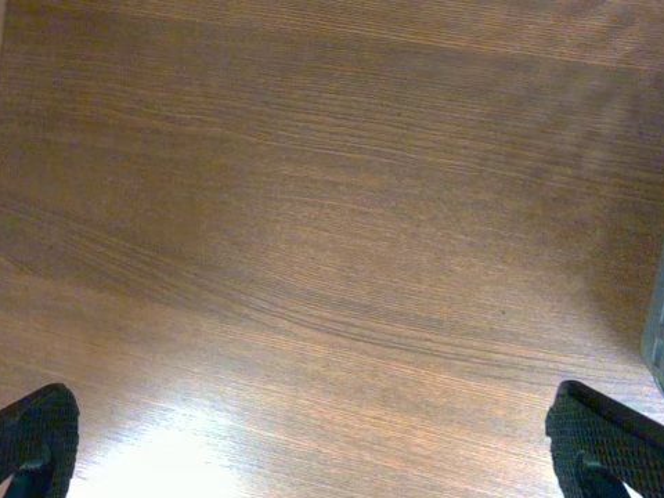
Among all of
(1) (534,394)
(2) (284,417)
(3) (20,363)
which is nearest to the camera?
(1) (534,394)

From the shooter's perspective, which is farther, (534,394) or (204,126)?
(204,126)

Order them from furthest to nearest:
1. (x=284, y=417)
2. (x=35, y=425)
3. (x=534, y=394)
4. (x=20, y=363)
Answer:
(x=20, y=363) > (x=284, y=417) > (x=534, y=394) > (x=35, y=425)

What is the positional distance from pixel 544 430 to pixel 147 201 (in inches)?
16.82

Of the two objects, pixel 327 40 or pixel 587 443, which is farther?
pixel 327 40

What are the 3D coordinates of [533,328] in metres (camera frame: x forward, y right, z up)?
(0.380, 0.170, -0.067)

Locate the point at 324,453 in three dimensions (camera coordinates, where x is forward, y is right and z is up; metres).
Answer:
(0.416, -0.007, -0.190)

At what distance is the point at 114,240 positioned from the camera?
0.452m

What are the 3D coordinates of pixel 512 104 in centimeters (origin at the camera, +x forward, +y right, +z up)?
(37.9, 15.3, 12.2)

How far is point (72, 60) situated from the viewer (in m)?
0.458

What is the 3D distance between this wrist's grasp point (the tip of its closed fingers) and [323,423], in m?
0.345

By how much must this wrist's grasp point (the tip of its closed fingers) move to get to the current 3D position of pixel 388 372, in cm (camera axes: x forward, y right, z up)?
(30.8, 5.1, -7.7)

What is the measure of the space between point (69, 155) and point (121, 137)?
6.2 cm

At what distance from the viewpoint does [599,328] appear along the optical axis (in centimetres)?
37.0

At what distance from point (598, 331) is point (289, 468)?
0.984ft

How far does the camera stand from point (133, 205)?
1.469ft

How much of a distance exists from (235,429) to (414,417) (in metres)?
0.171

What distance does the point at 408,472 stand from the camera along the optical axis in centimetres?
40.2

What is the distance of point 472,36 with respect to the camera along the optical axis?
384mm

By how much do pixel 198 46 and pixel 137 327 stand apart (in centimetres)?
28.3

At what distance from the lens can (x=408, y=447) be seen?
1.316 feet

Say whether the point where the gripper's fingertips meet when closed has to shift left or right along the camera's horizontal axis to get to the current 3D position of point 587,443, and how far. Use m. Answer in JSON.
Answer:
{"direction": "right", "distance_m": 0.048}

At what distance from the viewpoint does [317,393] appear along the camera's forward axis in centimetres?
41.6

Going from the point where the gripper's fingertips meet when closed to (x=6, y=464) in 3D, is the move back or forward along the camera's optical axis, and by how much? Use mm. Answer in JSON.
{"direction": "back", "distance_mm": 33}

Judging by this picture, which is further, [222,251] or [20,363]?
[20,363]

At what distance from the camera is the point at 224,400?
43.3 cm

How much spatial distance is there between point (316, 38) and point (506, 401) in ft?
1.197
